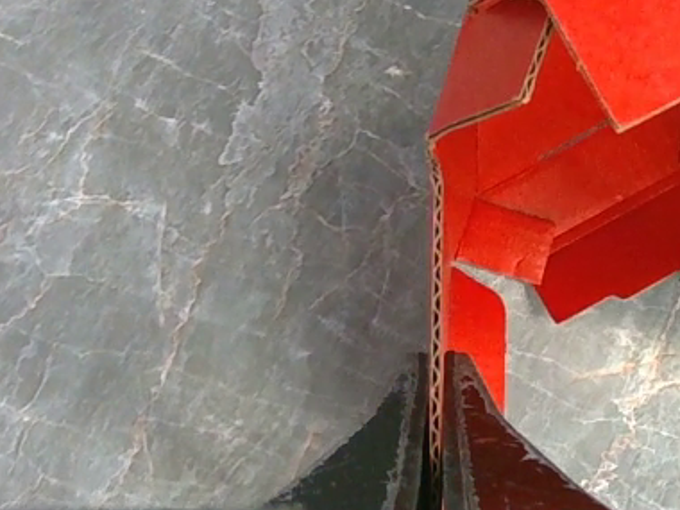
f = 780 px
pixel <68, 247> camera distance: 240 millimetres.
pixel <609, 77> camera distance: 92 millimetres.
pixel <8, 36> camera distance: 241 millimetres.
pixel <29, 351> camera distance: 240 millimetres.
